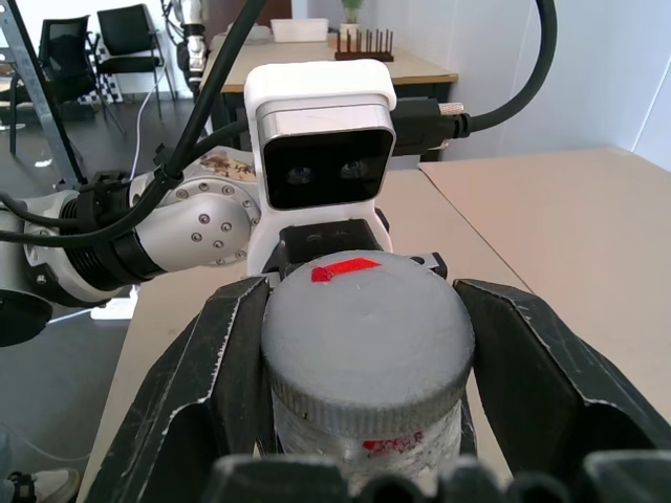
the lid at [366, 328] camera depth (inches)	3
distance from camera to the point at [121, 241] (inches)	9
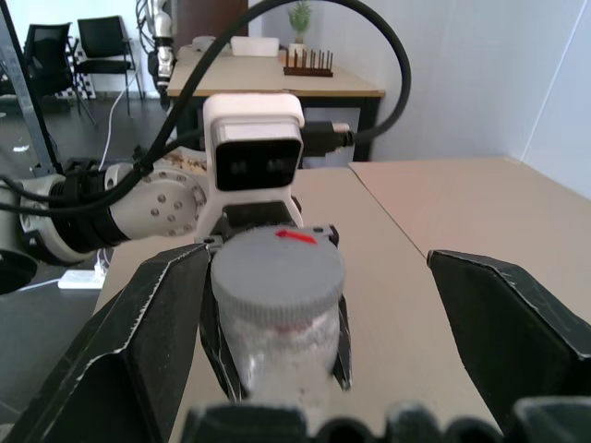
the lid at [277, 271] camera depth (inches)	5
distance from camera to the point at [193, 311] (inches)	3
